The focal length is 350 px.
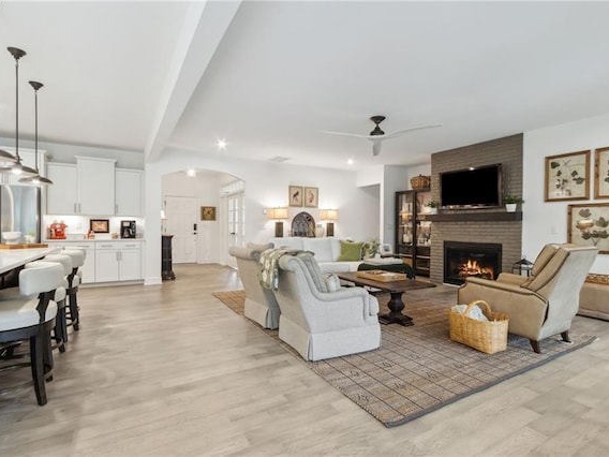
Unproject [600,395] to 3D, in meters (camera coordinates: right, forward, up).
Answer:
(2.13, 2.42, -1.20)

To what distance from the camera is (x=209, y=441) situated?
1948 millimetres

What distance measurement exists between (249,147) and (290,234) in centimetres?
254

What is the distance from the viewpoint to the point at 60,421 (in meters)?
2.16

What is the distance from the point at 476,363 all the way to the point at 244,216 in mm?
6090

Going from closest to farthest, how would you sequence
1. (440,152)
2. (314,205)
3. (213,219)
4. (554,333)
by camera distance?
(554,333)
(440,152)
(314,205)
(213,219)

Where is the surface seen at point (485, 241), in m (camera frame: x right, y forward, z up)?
(3.29, 6.21, -0.24)

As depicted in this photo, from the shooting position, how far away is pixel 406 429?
2038 mm

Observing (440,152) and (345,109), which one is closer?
(345,109)

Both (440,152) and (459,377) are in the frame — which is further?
(440,152)

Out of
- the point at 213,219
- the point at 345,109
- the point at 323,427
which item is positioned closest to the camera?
the point at 323,427

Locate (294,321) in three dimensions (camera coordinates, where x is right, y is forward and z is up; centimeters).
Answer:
(-10, 333, -89)

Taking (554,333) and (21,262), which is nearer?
(21,262)

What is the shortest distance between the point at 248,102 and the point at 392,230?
5690mm

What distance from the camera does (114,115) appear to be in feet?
16.1

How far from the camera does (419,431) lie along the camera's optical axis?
201 centimetres

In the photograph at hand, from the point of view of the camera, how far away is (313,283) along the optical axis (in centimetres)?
302

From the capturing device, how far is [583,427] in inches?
80.6

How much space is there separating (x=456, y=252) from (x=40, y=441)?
6.66 meters

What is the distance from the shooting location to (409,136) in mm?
5838

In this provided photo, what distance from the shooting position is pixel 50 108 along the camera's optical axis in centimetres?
469

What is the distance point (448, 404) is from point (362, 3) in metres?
2.77

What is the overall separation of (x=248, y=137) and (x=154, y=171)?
2.33 m
